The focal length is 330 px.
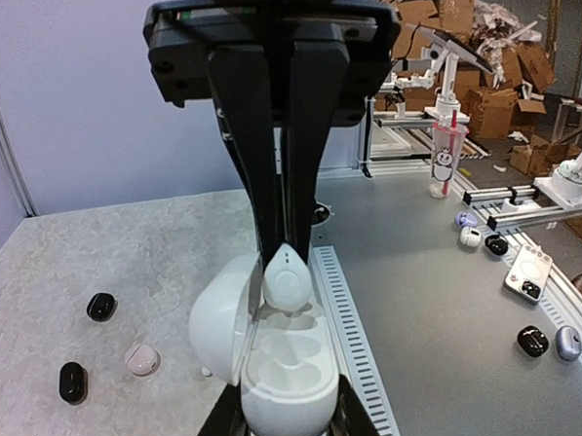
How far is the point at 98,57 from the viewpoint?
25.55 inches

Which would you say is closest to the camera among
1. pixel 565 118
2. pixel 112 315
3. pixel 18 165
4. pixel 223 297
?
pixel 223 297

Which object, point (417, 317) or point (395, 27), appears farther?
point (417, 317)

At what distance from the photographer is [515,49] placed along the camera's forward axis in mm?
3150

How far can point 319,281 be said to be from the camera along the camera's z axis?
554mm

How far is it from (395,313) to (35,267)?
0.75 metres

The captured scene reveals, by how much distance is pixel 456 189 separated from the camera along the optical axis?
798 mm

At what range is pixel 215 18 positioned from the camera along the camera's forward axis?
0.10 m

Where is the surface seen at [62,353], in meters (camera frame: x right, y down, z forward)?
(-0.366, 0.219, 0.415)

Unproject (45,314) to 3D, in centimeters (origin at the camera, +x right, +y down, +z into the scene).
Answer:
(-45.5, 18.0, 48.0)

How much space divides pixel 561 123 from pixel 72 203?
3.83 m

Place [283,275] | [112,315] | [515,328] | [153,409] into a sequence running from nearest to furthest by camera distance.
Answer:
[283,275], [153,409], [515,328], [112,315]

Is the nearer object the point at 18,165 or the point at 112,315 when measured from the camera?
the point at 112,315

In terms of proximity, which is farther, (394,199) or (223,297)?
(394,199)

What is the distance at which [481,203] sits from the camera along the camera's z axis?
73.7 centimetres

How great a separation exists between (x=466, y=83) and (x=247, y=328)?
4.26 meters

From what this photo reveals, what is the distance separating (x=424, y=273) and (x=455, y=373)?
0.20 meters

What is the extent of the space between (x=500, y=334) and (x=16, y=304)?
0.89m

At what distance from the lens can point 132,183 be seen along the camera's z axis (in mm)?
843

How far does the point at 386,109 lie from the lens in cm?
125.4

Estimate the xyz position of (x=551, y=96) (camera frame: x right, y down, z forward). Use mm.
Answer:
(3665, -1707, 3461)

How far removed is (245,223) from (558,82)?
16.626 feet

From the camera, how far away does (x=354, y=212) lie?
72.6 centimetres
